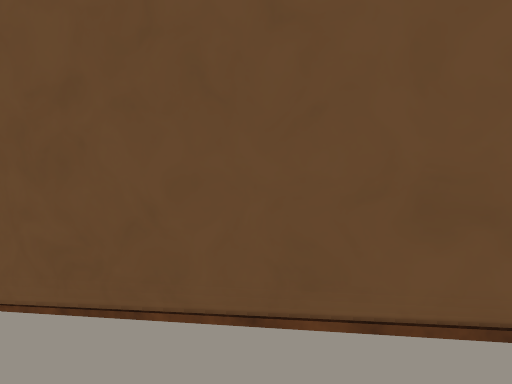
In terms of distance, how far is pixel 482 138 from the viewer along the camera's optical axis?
3.344 ft

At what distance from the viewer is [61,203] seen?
1.755 m

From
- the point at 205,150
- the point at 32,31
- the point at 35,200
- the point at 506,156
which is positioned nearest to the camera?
the point at 506,156

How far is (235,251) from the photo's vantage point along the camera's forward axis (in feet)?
4.656

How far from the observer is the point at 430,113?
41.63 inches

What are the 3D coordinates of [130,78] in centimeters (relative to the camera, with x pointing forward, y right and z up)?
(144.8, -64.6, 58.4)

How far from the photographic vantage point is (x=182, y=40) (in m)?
1.323

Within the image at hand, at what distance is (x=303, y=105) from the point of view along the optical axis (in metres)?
1.198

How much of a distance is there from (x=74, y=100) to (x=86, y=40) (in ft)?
1.074

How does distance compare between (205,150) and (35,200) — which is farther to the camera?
(35,200)

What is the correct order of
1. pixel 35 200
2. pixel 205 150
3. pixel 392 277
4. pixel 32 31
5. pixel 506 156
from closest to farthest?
pixel 506 156
pixel 392 277
pixel 205 150
pixel 32 31
pixel 35 200

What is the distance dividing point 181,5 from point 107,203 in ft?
3.658

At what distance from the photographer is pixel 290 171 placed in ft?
4.143

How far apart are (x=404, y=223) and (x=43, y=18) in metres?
2.133

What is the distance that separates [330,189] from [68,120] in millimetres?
1518

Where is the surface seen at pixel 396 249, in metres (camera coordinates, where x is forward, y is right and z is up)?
(1.175, 0.587, -0.240)

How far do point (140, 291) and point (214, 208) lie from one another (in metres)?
0.738

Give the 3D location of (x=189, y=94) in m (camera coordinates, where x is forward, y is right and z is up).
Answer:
(1.357, -0.321, 0.470)

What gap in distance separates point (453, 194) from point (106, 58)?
5.709 feet

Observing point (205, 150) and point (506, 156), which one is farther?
point (205, 150)

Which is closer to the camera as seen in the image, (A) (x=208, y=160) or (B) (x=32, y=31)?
(A) (x=208, y=160)

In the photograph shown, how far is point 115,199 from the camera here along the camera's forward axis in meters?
1.612

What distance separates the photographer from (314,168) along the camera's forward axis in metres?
1.227
